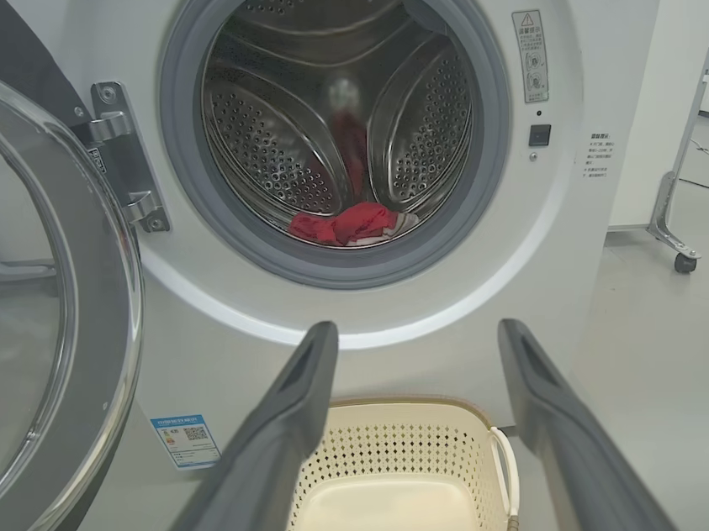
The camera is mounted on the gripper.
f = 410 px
Prompt: Depth estimate for the point at <600, 212>, please. I need it in centimeters. Tell me briefly.
Response: I'd say 39.6 centimetres.

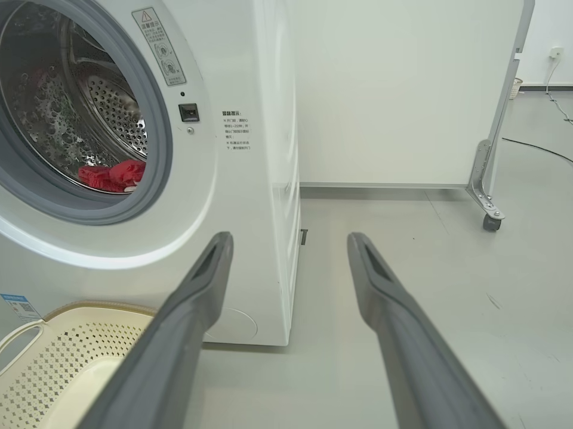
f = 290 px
Prompt: Depth estimate for the point at <423, 353>, please. I need it in centimeters. Tell me briefly.
Response: I'd say 6.5 centimetres.

